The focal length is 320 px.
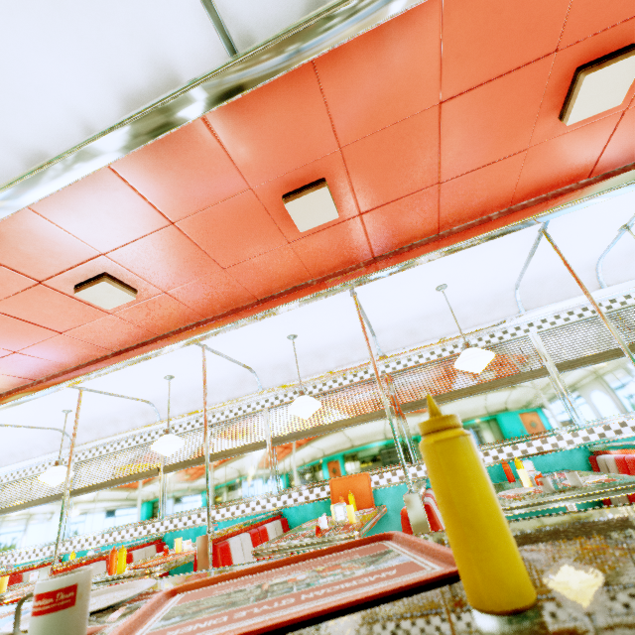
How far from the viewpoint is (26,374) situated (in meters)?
4.04

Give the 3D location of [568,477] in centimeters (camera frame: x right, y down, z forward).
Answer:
(192, 123, 243)

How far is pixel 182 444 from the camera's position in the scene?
4.26 m

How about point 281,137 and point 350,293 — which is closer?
point 281,137

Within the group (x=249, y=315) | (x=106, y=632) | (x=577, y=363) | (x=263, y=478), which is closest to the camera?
(x=106, y=632)

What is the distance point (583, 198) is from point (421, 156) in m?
1.65

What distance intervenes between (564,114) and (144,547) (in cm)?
666

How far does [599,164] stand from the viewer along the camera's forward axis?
272 cm

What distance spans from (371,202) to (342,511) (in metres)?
3.03

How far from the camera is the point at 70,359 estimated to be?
12.8 ft

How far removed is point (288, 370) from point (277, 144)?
3.62m

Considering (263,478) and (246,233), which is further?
(263,478)

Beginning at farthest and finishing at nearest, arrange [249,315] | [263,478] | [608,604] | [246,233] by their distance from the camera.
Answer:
[263,478] > [249,315] > [246,233] > [608,604]

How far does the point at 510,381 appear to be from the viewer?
4109 mm

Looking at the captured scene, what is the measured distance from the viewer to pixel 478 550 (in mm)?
362

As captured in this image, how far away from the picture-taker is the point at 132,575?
304cm

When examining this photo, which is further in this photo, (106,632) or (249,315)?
(249,315)

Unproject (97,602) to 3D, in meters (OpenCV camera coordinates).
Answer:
(-0.55, 0.71, 0.79)

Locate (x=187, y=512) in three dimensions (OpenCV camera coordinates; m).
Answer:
(-2.00, 3.00, 4.88)

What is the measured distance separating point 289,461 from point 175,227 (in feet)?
12.1

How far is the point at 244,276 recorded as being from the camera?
3.12 m

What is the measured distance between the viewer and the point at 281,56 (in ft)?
4.69

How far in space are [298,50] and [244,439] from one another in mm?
4867
